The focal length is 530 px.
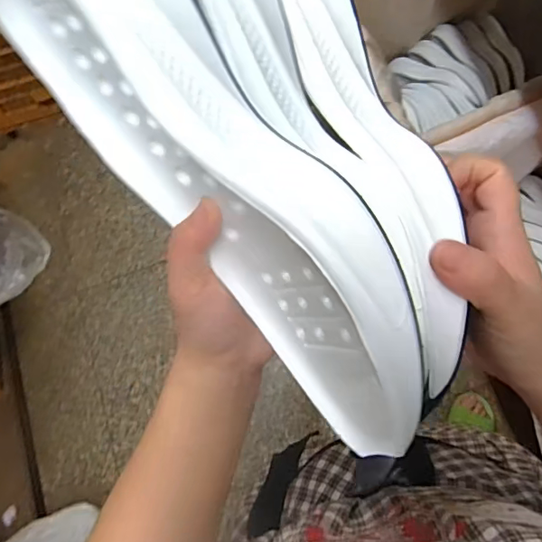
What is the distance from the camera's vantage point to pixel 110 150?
28.1cm

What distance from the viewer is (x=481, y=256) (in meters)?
0.218

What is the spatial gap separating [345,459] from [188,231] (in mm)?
298

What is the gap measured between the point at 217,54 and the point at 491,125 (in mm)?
849

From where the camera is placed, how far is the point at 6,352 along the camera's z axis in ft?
4.620

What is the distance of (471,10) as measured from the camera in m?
1.350

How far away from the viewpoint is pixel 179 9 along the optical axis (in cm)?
22.7

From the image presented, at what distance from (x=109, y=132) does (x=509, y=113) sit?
874 mm

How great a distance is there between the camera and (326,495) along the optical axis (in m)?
0.472

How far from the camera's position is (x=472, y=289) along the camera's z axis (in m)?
0.225

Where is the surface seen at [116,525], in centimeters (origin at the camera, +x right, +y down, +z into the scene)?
(-8.4, 14.2, 33.2)

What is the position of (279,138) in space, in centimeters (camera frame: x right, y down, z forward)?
(0.6, -6.2, 23.7)

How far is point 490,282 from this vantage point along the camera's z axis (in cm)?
22.1

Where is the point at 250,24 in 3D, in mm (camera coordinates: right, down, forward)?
(-8, -122, 253)

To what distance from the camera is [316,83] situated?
0.928 feet
